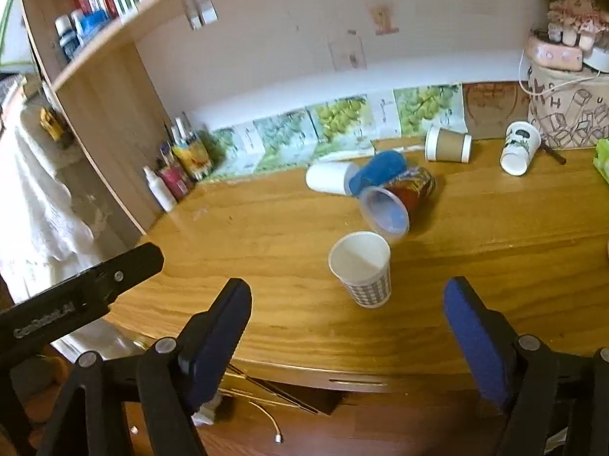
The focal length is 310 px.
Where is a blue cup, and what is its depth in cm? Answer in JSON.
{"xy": [376, 170], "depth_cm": 50.5}
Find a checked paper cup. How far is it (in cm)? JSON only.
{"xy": [362, 267], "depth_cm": 35.3}
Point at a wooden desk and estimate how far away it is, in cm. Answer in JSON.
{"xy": [492, 247], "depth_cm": 39.8}
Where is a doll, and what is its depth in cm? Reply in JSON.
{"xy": [578, 10], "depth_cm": 34.9}
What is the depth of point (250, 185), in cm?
68.0
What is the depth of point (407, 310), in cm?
36.3
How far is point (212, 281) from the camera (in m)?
0.48
